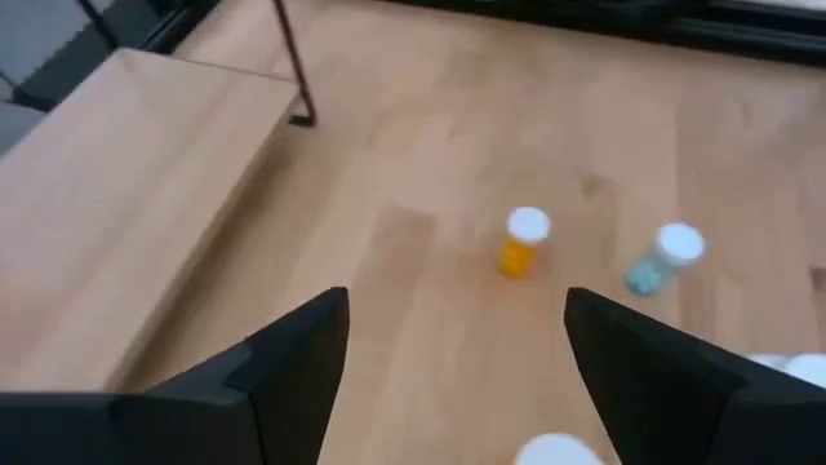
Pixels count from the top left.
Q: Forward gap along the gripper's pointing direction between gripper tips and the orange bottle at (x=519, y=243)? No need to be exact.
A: 0.16 m ahead.
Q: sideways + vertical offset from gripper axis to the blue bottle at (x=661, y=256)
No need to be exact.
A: The in-plane displacement from the gripper axis to the blue bottle at (x=661, y=256) amounts to 0.15 m to the right and 0.05 m down.
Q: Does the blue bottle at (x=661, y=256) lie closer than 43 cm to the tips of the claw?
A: Yes
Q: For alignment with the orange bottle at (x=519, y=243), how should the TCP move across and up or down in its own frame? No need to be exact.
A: Move 0.06 m to the right and 0.04 m down.
